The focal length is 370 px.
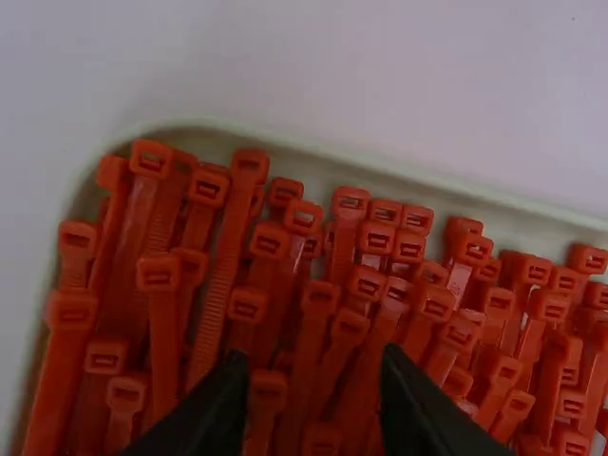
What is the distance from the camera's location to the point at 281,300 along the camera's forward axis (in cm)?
9.8

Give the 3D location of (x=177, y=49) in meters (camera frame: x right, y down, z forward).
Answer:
(-0.038, -0.051, 0.103)

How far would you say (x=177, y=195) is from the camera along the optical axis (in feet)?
0.311

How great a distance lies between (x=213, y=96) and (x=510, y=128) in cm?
9.2

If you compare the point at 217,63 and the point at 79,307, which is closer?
the point at 79,307

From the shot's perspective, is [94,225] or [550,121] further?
[550,121]

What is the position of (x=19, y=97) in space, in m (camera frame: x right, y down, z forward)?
(-0.077, -0.035, 0.097)

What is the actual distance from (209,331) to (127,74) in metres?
0.073

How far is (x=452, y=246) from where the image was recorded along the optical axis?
0.106 m

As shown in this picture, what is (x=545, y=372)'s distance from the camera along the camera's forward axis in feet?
0.362

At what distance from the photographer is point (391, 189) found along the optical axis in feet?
0.351

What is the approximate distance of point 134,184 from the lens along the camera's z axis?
9.1 cm

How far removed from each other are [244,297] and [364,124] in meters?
0.060

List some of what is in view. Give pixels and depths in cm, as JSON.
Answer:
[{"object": "square heads", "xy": [366, 204], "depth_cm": 10.4}, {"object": "flat tray", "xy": [399, 176], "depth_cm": 10.3}]

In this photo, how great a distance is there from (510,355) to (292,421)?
0.067 metres

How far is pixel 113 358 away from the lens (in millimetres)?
91

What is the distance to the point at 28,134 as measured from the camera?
0.097 metres
